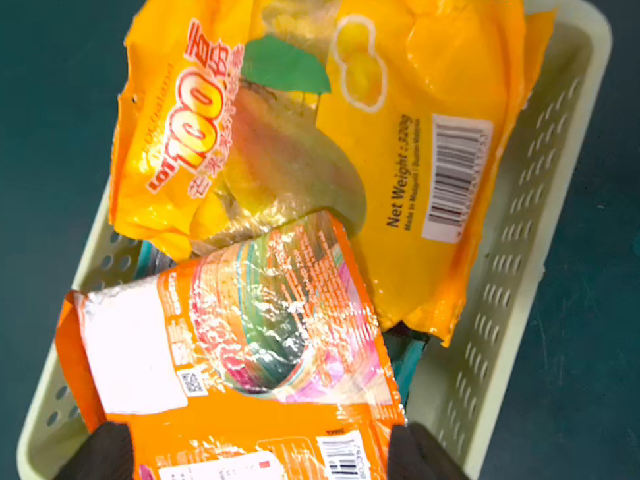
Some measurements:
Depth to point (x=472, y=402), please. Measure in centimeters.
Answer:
21.2 cm
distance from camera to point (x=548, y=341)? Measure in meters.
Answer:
0.268 m
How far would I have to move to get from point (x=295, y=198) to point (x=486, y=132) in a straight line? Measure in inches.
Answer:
2.9 in
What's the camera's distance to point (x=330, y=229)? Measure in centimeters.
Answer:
16.8 cm
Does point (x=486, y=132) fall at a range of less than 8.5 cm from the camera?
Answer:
no
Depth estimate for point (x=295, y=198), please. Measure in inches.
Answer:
6.9 in
